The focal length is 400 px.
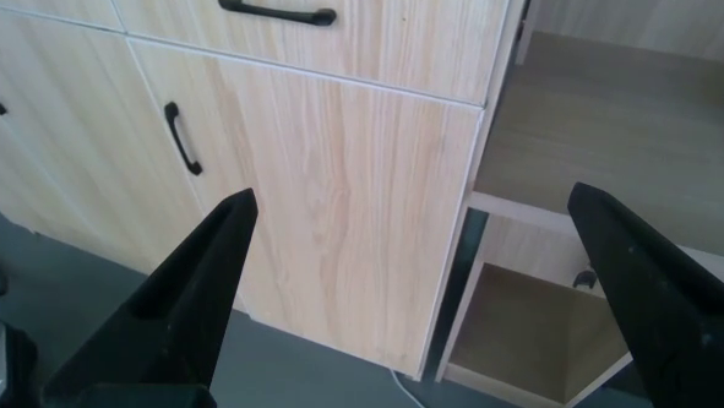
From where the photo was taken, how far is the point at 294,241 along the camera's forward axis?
748mm

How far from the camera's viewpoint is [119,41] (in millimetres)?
557

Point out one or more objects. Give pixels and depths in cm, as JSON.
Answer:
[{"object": "cabinet door", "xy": [337, 199], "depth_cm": 60.7}]

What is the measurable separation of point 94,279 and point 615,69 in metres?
1.716

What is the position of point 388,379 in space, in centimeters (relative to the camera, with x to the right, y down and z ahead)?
(7.1, 47.6, 107.4)

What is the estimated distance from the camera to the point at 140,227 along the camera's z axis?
104.6 centimetres

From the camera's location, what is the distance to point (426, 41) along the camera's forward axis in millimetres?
385

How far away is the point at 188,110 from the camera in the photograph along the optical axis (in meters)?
0.602

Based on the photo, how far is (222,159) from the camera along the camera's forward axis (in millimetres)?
655

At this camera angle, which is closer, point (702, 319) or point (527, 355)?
point (702, 319)

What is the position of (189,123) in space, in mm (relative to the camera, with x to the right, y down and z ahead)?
(-263, -122, 621)

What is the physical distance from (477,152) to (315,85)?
203mm

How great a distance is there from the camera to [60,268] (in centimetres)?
154.2

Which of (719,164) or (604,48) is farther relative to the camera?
(604,48)

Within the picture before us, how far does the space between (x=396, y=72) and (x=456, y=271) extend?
15.68 inches

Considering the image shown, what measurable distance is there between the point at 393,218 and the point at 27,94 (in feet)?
2.423

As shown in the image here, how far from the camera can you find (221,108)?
56.8 cm

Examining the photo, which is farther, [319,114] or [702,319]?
[319,114]
